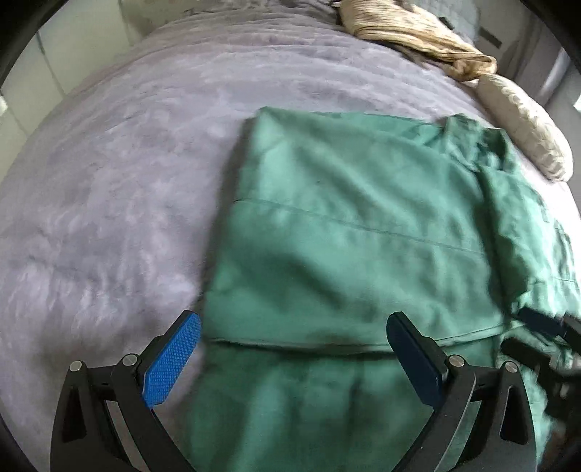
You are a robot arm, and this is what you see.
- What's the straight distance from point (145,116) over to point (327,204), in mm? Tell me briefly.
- About 189 mm.
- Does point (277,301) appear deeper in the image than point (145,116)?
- no
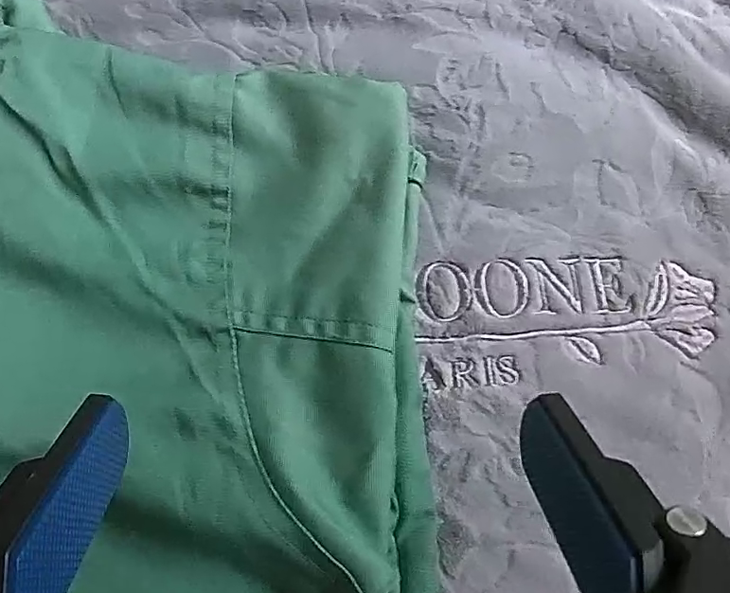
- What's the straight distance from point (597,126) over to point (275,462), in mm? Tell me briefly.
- About 203 mm.
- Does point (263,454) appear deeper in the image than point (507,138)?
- no
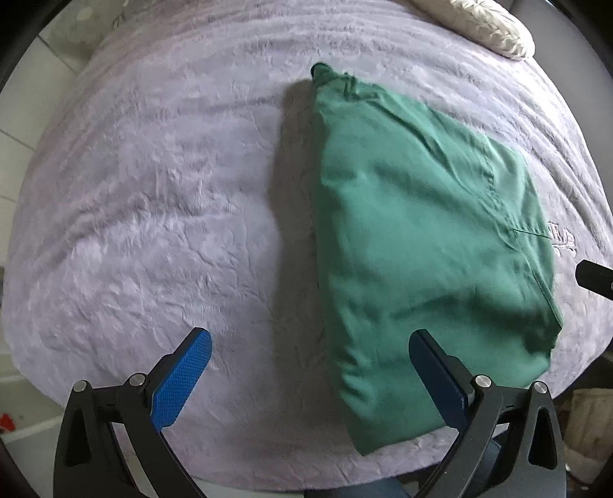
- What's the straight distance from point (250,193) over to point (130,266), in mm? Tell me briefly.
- About 159 mm.
